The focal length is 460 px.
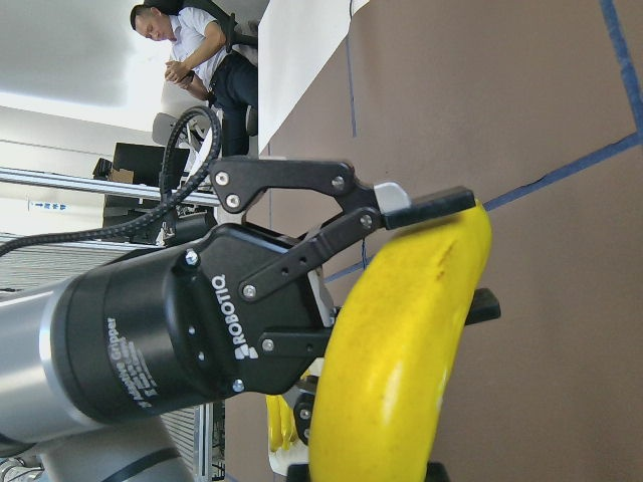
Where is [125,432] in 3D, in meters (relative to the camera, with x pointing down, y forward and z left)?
(0.105, 0.251, 0.107)

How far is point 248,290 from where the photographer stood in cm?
19.8

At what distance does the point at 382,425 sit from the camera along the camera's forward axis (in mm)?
124

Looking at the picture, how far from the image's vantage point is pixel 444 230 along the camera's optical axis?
0.175 meters

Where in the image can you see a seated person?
(191, 49)

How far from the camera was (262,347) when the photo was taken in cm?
20.4

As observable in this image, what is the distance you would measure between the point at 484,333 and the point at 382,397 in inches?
14.14

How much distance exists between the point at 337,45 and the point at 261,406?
748 millimetres

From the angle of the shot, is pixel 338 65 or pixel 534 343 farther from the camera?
pixel 338 65

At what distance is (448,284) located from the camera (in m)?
0.153

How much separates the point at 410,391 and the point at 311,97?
837 millimetres

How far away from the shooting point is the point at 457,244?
167 millimetres

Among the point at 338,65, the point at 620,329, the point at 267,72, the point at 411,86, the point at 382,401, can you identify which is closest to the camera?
the point at 382,401

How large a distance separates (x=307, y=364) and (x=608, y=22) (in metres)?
0.360

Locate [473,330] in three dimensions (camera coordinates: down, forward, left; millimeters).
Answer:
(92, 467, -152)

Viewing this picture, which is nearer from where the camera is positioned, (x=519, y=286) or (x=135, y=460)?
(x=135, y=460)

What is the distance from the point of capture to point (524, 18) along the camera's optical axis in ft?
1.442

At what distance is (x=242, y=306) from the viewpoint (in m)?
0.202
